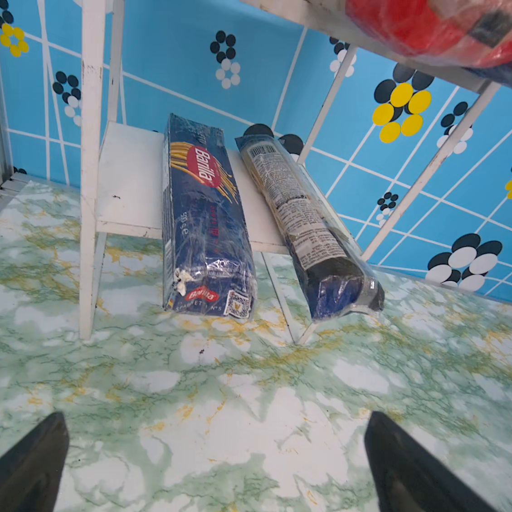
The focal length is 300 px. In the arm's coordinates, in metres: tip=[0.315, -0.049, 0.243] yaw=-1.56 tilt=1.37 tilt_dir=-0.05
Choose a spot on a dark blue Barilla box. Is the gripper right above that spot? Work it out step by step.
Dark blue Barilla box: pixel (203, 212)
Where the gripper would land: below the picture
Gap right in the picture ≈ 0.001 m
Gap up in the picture ≈ 0.153 m
Picture right, in the arm's axes = (cos(yaw), sin(yaw)) = (cos(-1.56), sin(-1.56)) = (0.011, -1.000)
Picture up, in the arm's axes = (-sin(yaw), cos(yaw)) = (1.000, 0.011)
Move = gap right · picture right + gap up · picture up = 0.001 · (0.011, -1.000) + 0.153 · (1.000, 0.011) = (0.153, 0.001) m
Goal = tip + move = (0.315, -0.049) + (0.153, 0.001) = (0.468, -0.048) m
Distance to move = √(0.153² + 0.001²) = 0.153 m
Lined up (within 0.02 m)? 0.153 ≥ 0.02, so no
